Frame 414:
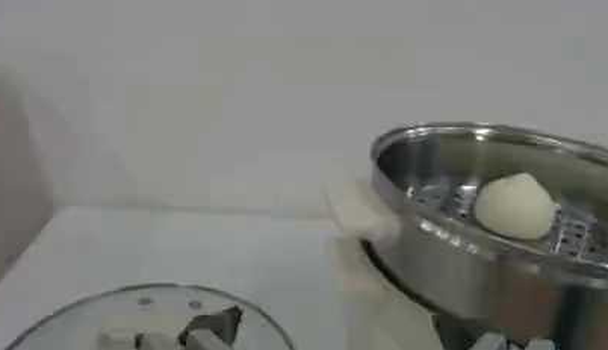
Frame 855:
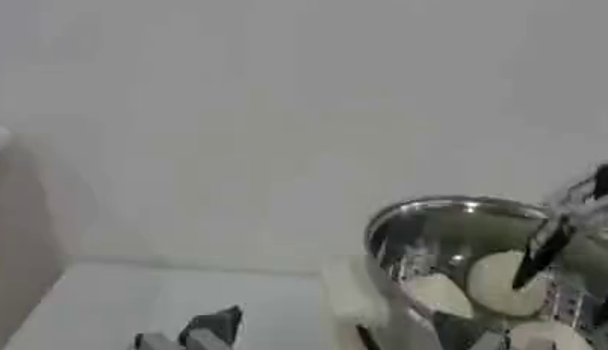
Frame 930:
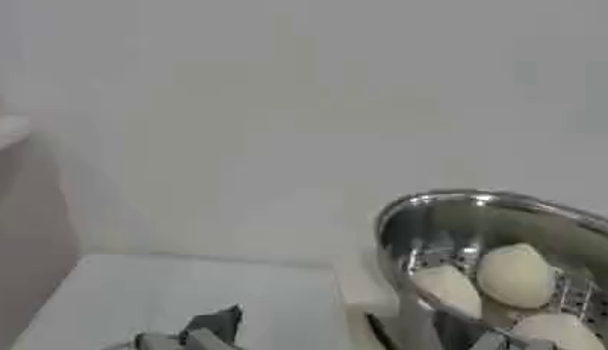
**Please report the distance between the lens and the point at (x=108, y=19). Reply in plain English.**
The camera is 67.1 centimetres from the point at (x=108, y=19).

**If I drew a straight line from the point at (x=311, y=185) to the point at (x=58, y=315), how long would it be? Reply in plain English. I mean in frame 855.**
That's roughly 38.4 centimetres.

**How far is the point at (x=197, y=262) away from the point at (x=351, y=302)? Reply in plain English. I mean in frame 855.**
44.9 centimetres

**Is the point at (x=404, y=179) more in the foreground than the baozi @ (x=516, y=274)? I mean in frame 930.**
no

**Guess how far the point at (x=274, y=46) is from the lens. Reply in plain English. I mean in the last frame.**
Looks like 67.9 centimetres.

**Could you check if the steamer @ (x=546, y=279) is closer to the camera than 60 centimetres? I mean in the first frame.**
yes

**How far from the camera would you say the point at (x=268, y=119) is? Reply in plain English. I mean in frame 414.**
71.7 centimetres, roughly.

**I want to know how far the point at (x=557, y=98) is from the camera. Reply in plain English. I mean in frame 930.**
I'd say 69.8 centimetres.

